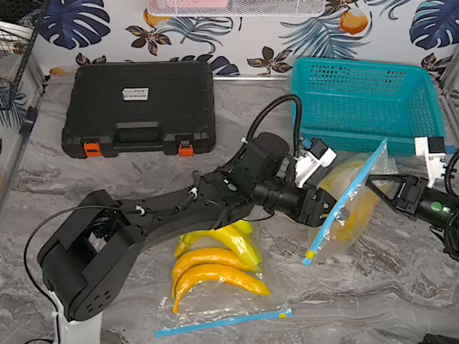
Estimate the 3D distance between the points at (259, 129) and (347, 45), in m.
0.352
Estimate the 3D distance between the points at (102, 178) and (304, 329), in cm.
56.0
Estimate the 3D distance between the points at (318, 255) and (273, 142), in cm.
19.6
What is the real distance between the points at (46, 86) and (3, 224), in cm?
43.8
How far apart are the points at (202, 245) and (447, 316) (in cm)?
50.0
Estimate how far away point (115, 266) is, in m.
0.472
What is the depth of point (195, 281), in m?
0.853
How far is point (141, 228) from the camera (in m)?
0.508
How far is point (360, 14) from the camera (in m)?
1.109
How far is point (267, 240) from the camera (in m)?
0.934
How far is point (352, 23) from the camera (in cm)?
113.0
